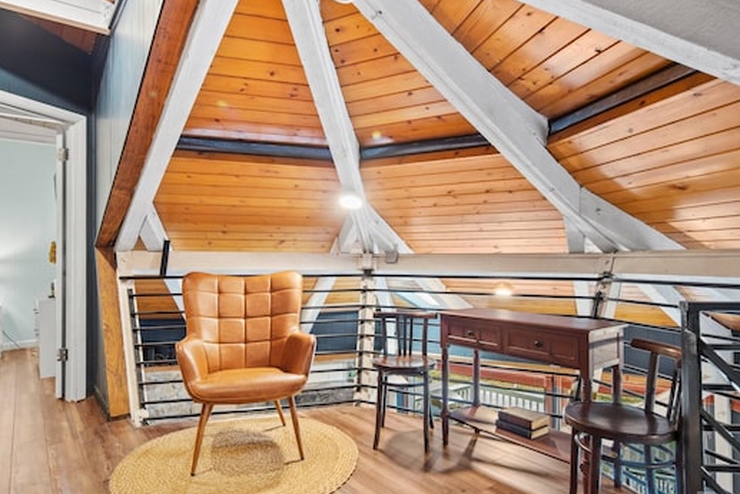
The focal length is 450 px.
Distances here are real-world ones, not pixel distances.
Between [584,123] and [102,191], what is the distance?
2980 mm

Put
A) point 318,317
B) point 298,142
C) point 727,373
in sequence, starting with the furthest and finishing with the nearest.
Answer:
point 318,317 > point 298,142 > point 727,373

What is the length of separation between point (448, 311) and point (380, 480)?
3.04 feet

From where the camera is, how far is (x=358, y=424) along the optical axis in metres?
2.90

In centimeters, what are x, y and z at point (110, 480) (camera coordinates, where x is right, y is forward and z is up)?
(-122, 214, -111)

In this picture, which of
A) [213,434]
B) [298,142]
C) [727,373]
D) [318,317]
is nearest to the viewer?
[727,373]

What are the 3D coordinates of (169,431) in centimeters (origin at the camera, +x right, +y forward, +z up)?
(-123, 279, -114)

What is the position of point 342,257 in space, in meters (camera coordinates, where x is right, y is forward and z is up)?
(-0.22, 3.72, -0.09)

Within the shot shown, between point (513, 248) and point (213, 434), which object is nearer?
point (213, 434)

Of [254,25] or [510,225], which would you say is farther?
[510,225]

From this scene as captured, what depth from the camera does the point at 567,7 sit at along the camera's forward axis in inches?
46.4

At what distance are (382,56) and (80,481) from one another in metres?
2.57

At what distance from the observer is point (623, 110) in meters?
1.94

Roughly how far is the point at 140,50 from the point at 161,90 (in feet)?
0.68

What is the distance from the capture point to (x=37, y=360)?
4.92 metres

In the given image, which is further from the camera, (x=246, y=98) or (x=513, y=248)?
(x=513, y=248)

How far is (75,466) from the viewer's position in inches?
91.3

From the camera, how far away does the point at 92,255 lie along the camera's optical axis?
137 inches

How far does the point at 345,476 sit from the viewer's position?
2169 mm

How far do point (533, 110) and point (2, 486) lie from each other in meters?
3.13

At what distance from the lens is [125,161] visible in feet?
8.12

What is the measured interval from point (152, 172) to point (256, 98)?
769 mm

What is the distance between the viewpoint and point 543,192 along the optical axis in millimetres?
2507
